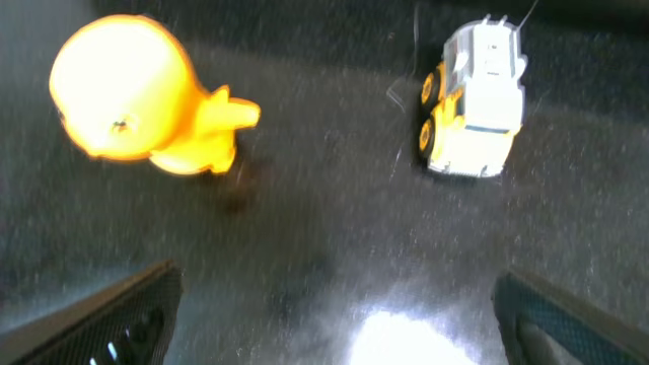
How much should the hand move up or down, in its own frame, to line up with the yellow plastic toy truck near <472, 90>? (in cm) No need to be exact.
3 centimeters up.
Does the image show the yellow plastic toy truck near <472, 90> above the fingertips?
Yes.
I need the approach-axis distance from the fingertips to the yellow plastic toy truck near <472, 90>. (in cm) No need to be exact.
17 centimeters.
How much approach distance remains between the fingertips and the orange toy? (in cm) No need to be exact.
8 centimeters.
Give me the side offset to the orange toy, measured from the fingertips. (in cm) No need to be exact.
9 centimeters to the left.
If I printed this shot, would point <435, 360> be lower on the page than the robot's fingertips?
Yes.
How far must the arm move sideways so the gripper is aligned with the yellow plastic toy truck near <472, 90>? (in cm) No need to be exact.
10 centimeters to the right.
